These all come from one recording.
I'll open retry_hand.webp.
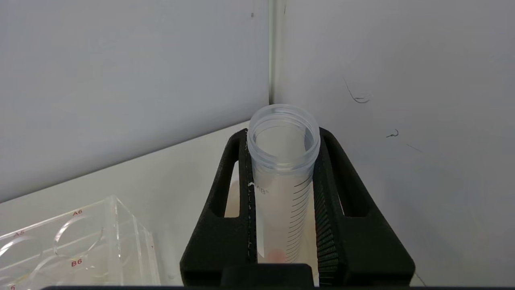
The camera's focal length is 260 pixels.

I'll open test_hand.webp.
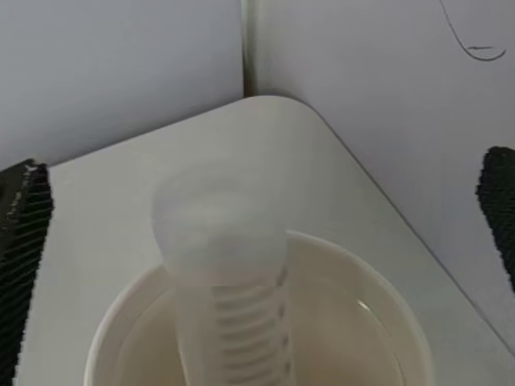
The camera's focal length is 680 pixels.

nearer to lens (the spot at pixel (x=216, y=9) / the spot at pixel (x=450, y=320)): the spot at pixel (x=450, y=320)
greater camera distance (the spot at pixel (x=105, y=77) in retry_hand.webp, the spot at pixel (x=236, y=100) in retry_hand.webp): the spot at pixel (x=236, y=100) in retry_hand.webp
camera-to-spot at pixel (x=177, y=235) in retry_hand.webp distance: 24.1 centimetres
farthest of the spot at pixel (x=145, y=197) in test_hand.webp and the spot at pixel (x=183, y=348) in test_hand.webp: the spot at pixel (x=145, y=197) in test_hand.webp
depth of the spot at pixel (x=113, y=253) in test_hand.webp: 27.9 centimetres
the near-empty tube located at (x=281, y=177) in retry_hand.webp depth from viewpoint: 10.7 centimetres
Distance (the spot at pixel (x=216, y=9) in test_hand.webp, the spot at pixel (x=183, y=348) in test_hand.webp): 20.8 centimetres
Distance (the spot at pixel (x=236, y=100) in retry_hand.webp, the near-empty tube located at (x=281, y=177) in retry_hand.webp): 24.1 centimetres
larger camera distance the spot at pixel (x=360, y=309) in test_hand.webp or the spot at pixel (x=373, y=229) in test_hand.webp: the spot at pixel (x=373, y=229) in test_hand.webp
